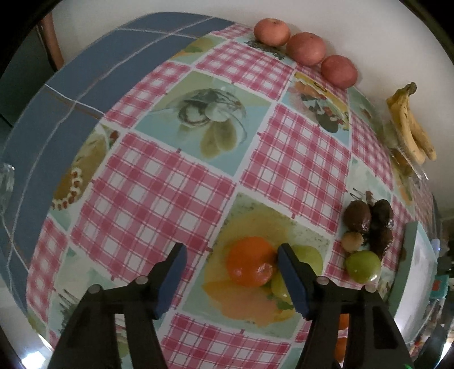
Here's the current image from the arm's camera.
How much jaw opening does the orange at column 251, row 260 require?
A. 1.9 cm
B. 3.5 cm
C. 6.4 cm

B

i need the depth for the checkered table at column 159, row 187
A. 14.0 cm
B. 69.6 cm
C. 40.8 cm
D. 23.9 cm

A

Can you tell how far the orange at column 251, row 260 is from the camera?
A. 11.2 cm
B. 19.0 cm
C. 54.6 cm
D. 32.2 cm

A

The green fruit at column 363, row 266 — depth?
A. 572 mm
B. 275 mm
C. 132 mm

C

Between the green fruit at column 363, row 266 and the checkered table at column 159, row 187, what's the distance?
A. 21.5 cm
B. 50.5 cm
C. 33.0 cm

A

